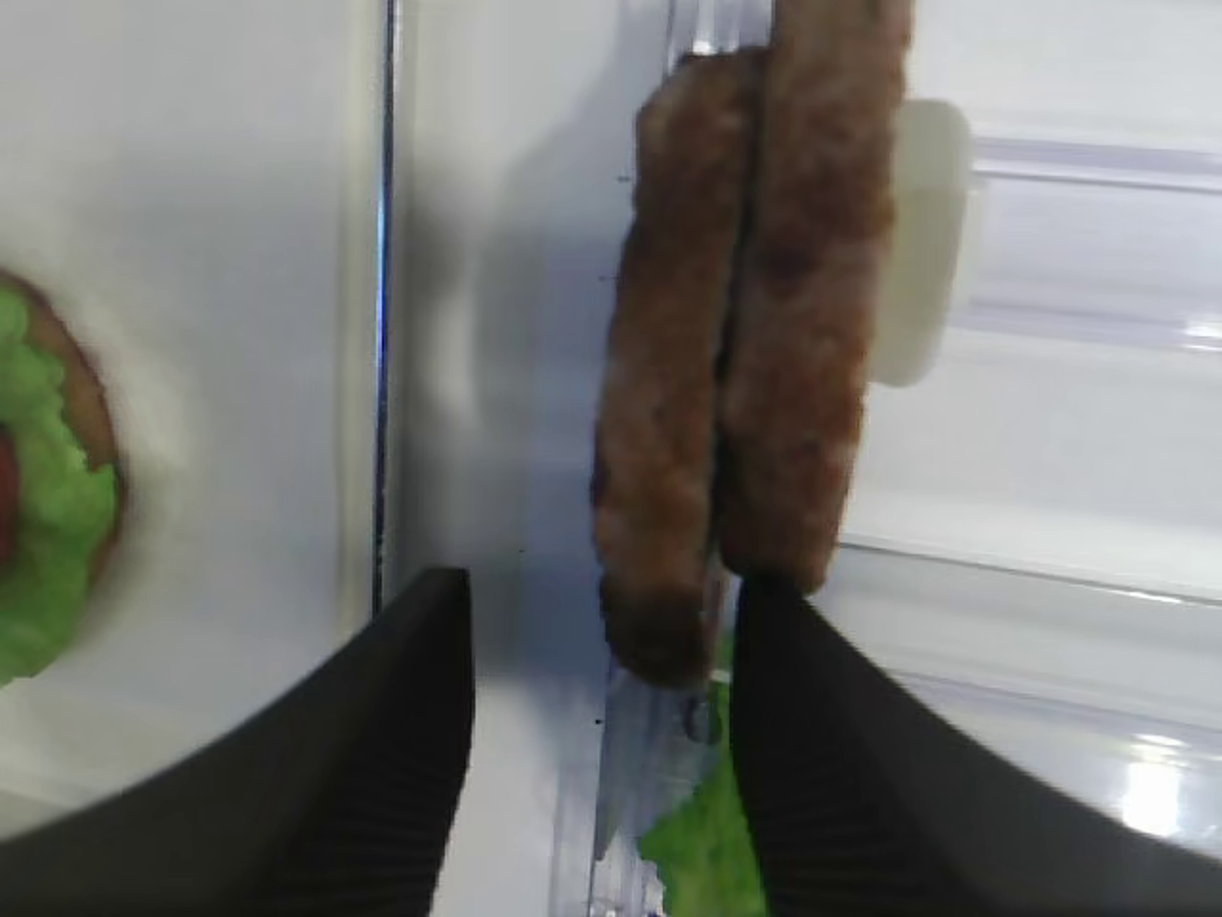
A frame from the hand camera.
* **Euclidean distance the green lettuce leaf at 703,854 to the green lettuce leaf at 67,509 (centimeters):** 15.9
